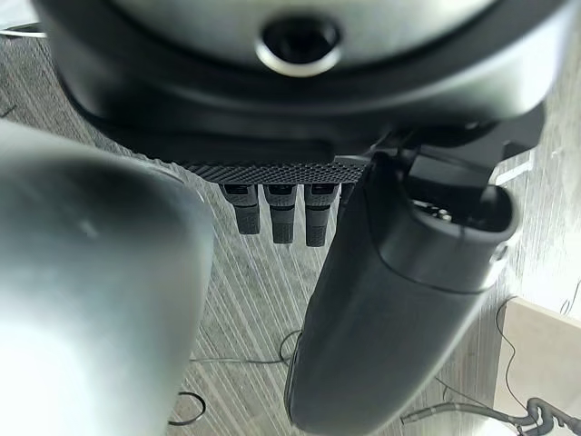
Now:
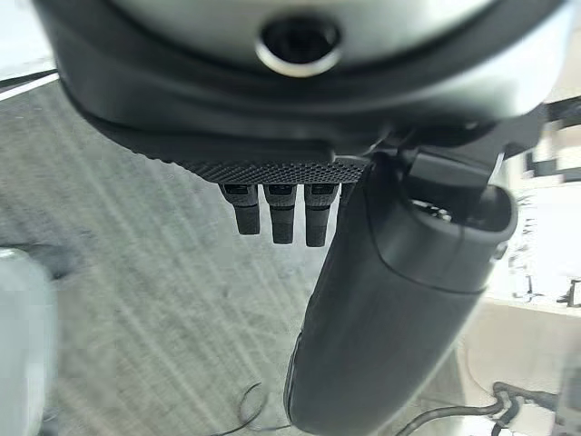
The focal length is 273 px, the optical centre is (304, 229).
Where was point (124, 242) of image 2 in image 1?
hidden
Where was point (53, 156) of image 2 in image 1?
hidden
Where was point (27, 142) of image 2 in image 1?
hidden
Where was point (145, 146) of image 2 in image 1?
on the gripper
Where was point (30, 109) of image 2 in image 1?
hidden
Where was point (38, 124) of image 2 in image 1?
hidden
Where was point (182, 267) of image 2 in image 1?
hidden
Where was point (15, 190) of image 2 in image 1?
hidden
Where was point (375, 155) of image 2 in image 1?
on the gripper
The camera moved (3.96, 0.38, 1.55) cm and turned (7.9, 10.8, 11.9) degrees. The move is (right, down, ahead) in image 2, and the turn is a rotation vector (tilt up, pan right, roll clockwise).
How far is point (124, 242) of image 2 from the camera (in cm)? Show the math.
Same point in image 1: hidden, so can't triangulate
Depth: about 55.8 cm
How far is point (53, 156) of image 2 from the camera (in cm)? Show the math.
Same point in image 1: hidden, so can't triangulate
Depth: about 49.3 cm
